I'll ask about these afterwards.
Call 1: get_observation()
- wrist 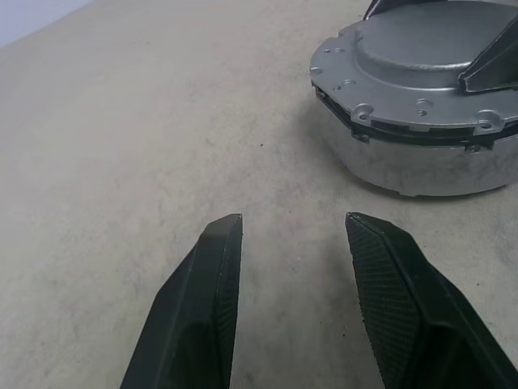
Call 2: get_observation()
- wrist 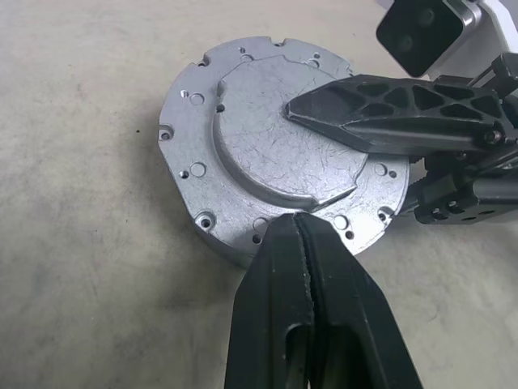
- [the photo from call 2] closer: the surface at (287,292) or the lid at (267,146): The surface at (287,292)
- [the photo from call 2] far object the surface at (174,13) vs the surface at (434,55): The surface at (174,13)
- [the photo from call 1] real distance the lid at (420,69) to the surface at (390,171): 3.1cm
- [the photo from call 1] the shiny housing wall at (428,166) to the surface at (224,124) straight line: 10.2cm
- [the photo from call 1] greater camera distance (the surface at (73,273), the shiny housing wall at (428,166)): The surface at (73,273)
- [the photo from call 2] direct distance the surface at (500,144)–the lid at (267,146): 7.3cm
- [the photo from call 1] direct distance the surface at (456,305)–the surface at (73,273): 13.2cm
